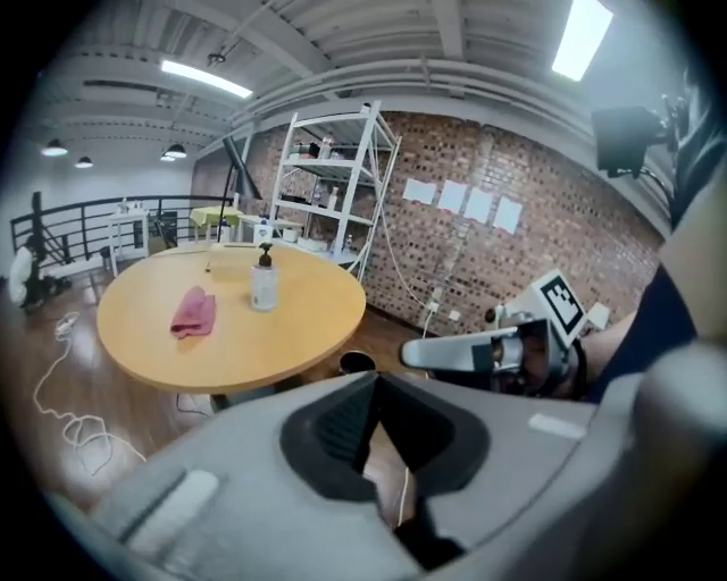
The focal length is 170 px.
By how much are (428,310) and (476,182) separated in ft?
4.280

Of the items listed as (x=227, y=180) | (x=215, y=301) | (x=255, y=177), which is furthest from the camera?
(x=255, y=177)

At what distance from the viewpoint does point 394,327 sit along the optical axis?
1804mm

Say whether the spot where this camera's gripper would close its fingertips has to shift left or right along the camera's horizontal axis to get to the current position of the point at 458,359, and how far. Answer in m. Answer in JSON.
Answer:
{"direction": "right", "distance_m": 0.054}

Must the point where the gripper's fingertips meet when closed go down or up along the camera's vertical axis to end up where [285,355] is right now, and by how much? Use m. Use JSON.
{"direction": "down", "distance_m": 0.071}

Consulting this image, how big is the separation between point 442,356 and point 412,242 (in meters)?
1.620

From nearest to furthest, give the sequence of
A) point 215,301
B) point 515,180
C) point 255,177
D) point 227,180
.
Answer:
point 215,301 → point 227,180 → point 515,180 → point 255,177

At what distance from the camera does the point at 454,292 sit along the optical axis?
1.542m

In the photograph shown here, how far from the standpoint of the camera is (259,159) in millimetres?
2270

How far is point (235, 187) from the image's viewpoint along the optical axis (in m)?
0.515

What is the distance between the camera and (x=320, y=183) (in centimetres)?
187.6

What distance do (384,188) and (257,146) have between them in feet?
9.221

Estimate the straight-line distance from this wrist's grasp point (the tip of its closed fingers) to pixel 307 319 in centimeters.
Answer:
33.5

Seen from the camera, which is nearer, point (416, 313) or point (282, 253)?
point (282, 253)

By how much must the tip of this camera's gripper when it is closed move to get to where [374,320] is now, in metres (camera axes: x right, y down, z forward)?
(0.033, 0.301, 1.726)

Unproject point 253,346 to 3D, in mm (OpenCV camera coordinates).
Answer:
(-218, 110, 275)

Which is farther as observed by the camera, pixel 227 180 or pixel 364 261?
pixel 364 261

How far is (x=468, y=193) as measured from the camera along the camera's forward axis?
4.255ft

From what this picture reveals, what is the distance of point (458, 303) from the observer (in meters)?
1.547

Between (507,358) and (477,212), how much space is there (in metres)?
1.636

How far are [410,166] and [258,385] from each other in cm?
190.5

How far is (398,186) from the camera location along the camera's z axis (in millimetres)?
1544

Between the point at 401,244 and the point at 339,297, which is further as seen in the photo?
the point at 401,244

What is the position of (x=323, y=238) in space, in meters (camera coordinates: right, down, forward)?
(-0.586, -0.611, 2.033)

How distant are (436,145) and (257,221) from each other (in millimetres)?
2134

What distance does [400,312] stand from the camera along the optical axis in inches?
71.52

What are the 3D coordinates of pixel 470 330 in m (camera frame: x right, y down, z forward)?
(0.998, 0.428, 1.541)
